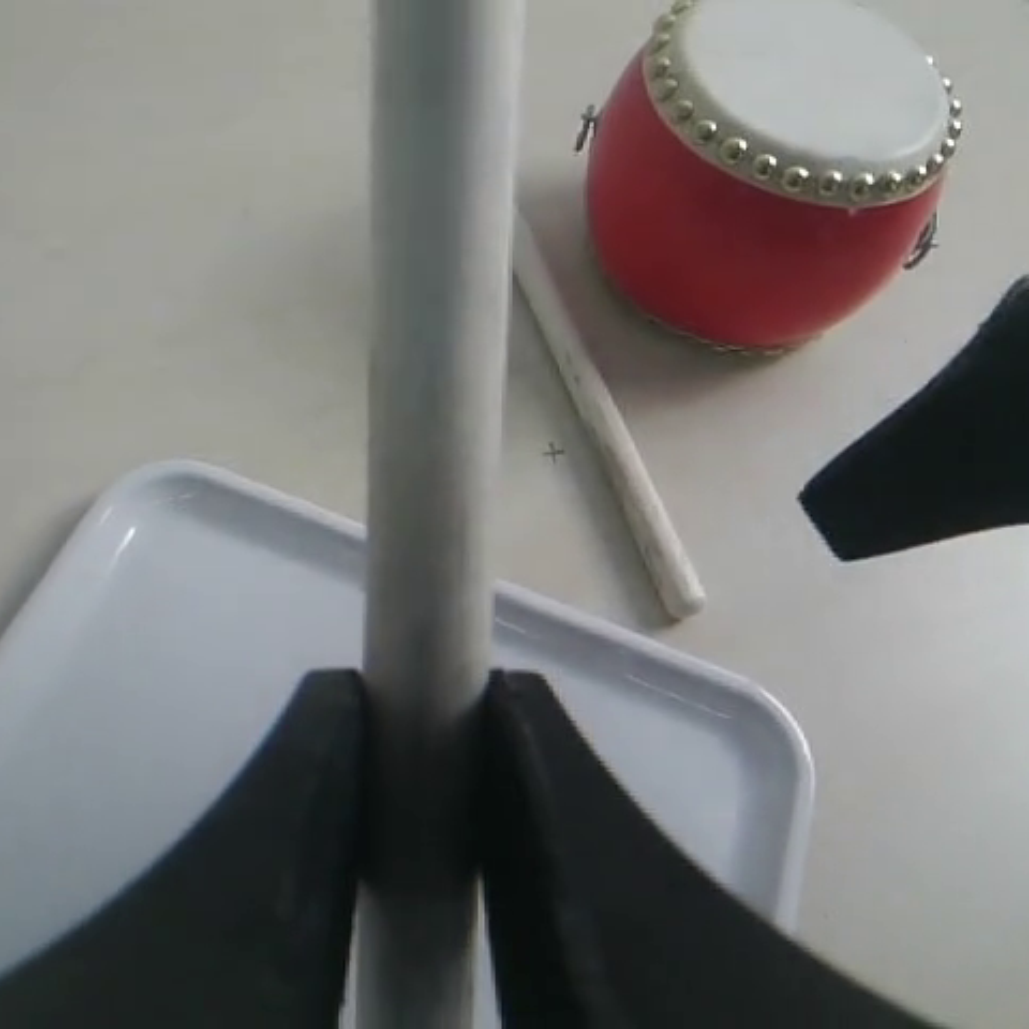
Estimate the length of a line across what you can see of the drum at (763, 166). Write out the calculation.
Actual size ≈ 13.4 cm
Edge pixels: (601, 112), (930, 222)
Size in the image = √((930 − 601)² + (222 − 112)²) = 347 px
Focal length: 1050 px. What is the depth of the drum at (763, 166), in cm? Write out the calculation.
Depth = focal length × actual size ÷ size in the image = 1050 × 13.4 ÷ 347 = 40.5 cm
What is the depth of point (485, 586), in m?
0.103
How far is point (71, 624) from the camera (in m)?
0.355
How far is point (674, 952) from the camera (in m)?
0.067
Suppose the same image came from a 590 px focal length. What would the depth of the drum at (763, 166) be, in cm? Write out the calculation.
Depth = focal length × actual size ÷ size in the image = 590 × 13.4 ÷ 347 = 22.8 cm
